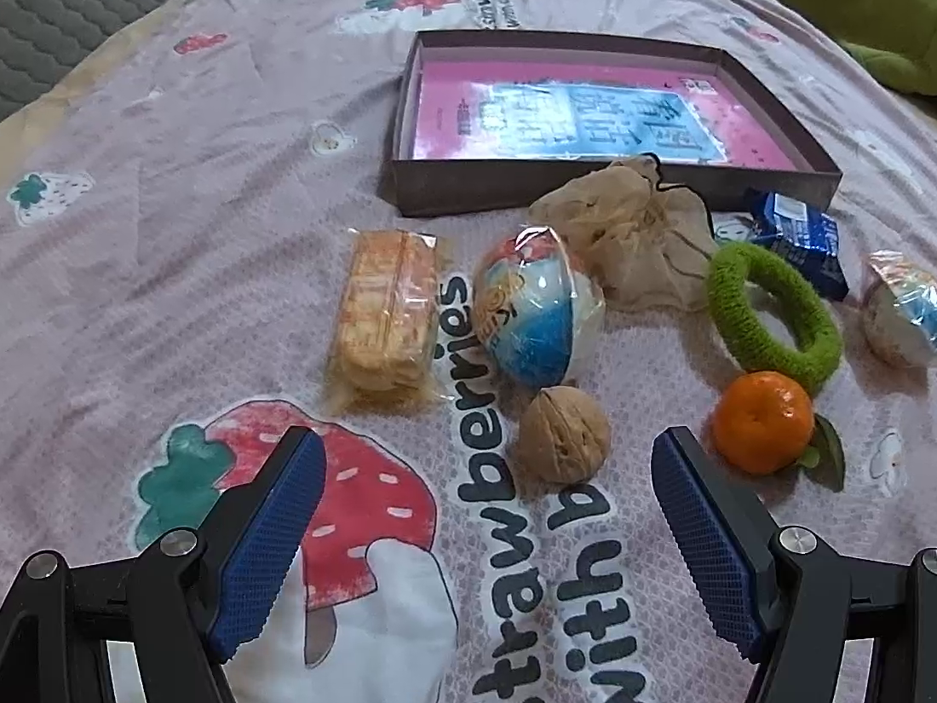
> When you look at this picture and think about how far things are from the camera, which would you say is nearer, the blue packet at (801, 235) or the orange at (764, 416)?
The orange.
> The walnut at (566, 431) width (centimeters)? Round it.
3 cm.
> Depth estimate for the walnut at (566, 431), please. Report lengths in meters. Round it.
0.17 m.
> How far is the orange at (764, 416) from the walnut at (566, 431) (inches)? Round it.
3 in.
